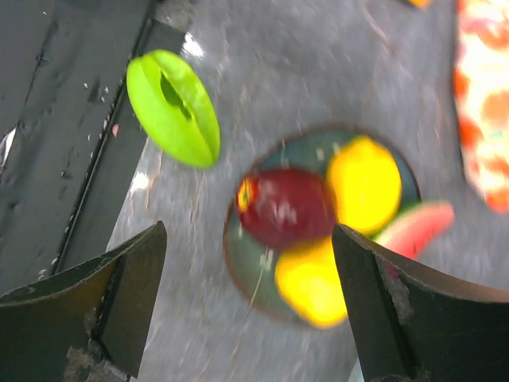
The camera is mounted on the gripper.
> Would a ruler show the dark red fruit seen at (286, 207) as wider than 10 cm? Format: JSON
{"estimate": false}
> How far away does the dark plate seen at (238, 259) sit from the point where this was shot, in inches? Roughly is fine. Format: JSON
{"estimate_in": 12}
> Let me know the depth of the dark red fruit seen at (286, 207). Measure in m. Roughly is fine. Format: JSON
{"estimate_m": 0.24}
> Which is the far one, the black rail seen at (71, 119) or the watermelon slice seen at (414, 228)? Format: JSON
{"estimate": "watermelon slice"}
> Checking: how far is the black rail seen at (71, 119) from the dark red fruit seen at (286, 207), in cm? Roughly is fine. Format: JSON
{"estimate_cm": 19}
